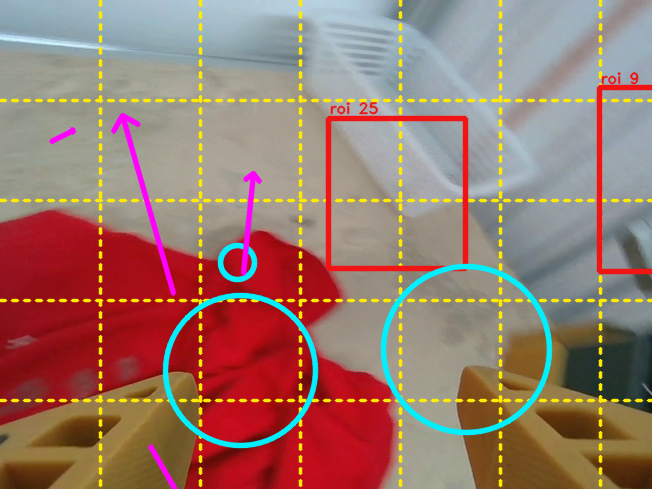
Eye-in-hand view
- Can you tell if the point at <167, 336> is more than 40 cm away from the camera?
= No
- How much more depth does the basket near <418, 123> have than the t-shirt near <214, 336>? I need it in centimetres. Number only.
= 41.1
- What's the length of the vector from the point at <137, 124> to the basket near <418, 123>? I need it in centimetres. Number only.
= 48.0
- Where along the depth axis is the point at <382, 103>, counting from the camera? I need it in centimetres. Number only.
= 48.4
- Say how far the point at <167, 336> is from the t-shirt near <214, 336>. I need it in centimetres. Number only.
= 4.0
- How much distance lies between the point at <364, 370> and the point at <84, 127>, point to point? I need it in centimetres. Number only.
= 37.0
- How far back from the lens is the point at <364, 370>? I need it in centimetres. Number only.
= 39.1
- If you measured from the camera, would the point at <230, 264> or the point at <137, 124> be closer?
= point at <230, 264>
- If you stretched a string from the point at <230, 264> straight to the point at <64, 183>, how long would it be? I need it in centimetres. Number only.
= 16.9
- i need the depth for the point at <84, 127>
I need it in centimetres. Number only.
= 39.6
